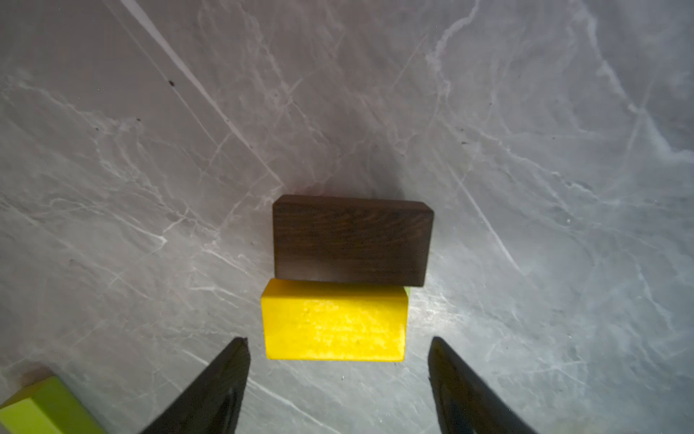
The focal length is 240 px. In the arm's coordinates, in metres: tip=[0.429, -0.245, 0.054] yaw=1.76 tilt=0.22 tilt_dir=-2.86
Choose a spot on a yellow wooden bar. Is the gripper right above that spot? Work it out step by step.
Yellow wooden bar: at (334, 325)
Where the gripper would land: (336, 336)
Gap right in the picture ≈ -0.001 m
Gap up in the picture ≈ 0.004 m
Picture right, in the arm's axes = (cos(yaw), sin(yaw)) = (cos(1.76), sin(1.76)) = (-0.188, 0.982)
Picture up, in the arm's axes = (-sin(yaw), cos(yaw)) = (-0.982, -0.188)
Move = gap right · picture right + gap up · picture up = -0.001 · (-0.188, 0.982) + 0.004 · (-0.982, -0.188) = (-0.004, -0.002) m
New position = tip + move = (0.429, -0.245) + (-0.004, -0.002) = (0.425, -0.247) m
Length of the move = √((-0.004)² + (-0.002)²) = 0.004 m
Lined up (within 0.02 m)? 0.004 < 0.02, so yes
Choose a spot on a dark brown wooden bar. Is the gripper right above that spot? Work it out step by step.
Dark brown wooden bar: at (351, 240)
Where the gripper would land: (336, 336)
Gap right in the picture ≈ 0.006 m
Gap up in the picture ≈ 0.040 m
Picture right, in the arm's axes = (cos(yaw), sin(yaw)) = (cos(1.76), sin(1.76)) = (-0.188, 0.982)
Picture up, in the arm's axes = (-sin(yaw), cos(yaw)) = (-0.982, -0.188)
Move = gap right · picture right + gap up · picture up = 0.006 · (-0.188, 0.982) + 0.040 · (-0.982, -0.188) = (-0.040, -0.002) m
New position = tip + move = (0.429, -0.245) + (-0.040, -0.002) = (0.389, -0.247) m
Length of the move = √((-0.040)² + (-0.002)²) = 0.040 m
Lined up (within 0.02 m)? 0.040 ≥ 0.02, so no
